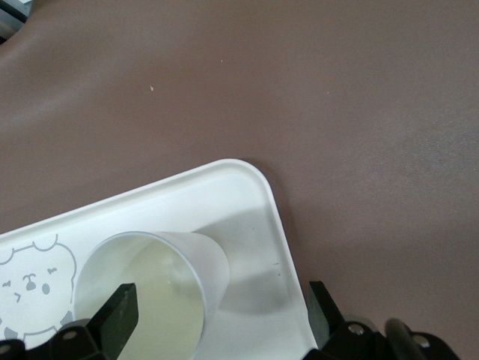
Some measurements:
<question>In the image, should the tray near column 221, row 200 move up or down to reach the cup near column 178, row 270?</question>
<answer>Down.</answer>
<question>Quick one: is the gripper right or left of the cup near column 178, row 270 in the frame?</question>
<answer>Right.</answer>
